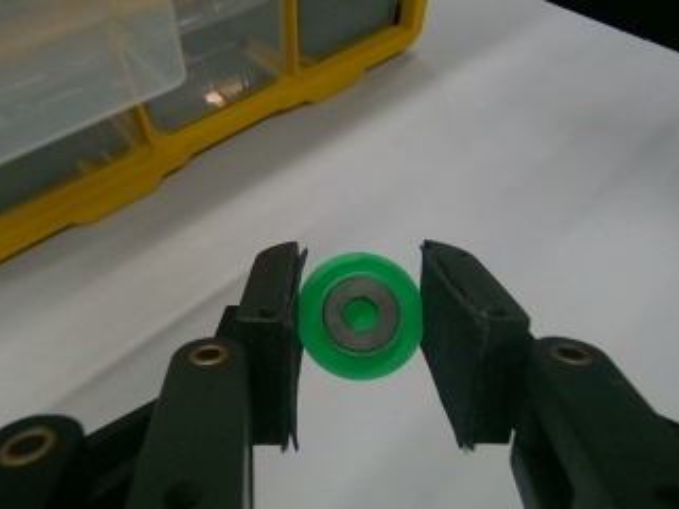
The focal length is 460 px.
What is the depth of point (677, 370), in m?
0.233
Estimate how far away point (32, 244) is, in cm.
27.9
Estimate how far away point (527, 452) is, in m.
0.070
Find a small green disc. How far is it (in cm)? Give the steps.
Location: (359, 365)
Endpoints: (360, 253), (360, 378)
Size in the image = 378 − 253 = 125 px
Physical size ≈ 2.4 cm
Distance from the camera = focal length × physical size ÷ size in the image = 460 × 2.4 ÷ 125 = 8.8 cm
